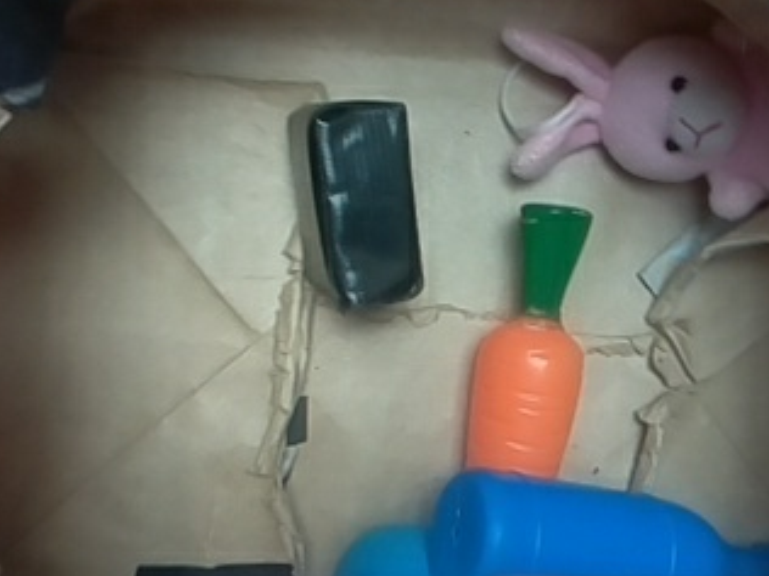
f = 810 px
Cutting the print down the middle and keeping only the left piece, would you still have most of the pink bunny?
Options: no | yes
no

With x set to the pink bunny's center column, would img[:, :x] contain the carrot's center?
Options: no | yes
yes

